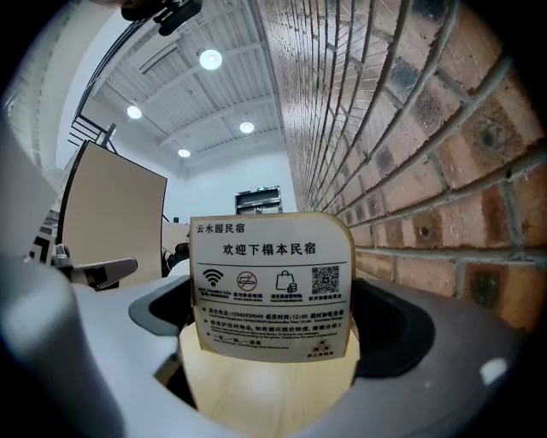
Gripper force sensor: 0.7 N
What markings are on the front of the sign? Dark printed text and icons
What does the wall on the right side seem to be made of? Brick and mortar
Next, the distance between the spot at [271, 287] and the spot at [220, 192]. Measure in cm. 597 cm
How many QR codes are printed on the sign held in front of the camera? There is one QR code on the sign.
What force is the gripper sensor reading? The gripper force sensor reads 0.7 N.
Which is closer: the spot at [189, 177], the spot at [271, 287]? the spot at [271, 287]
